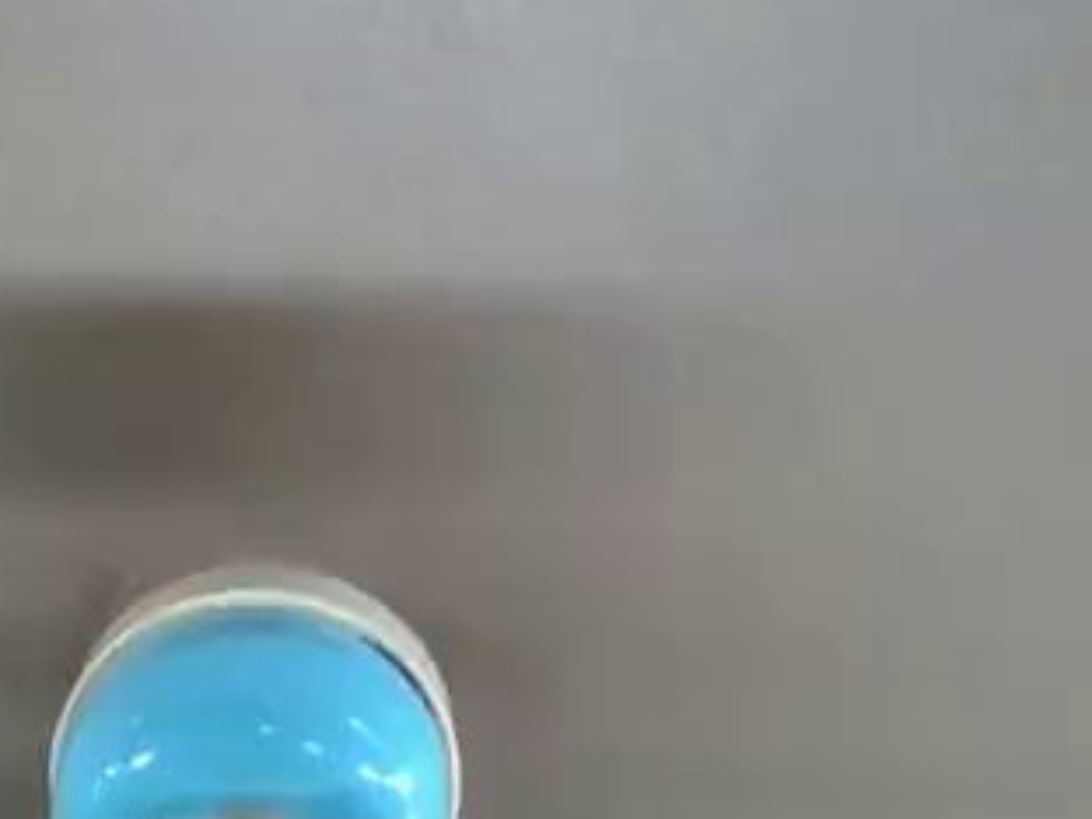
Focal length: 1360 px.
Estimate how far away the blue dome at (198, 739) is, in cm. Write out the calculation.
Real size ≈ 5.9 cm
Endpoints: (49, 741), (455, 737)
Apparent size = sqrt((455 - 49)^2 + (741 - 737)^2) = 406 px
Distance = focal length * real size / apparent size = 1360 * 5.9 / 406 = 19.8 cm
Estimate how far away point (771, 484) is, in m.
0.208
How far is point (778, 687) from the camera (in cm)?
21.5
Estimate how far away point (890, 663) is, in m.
0.215
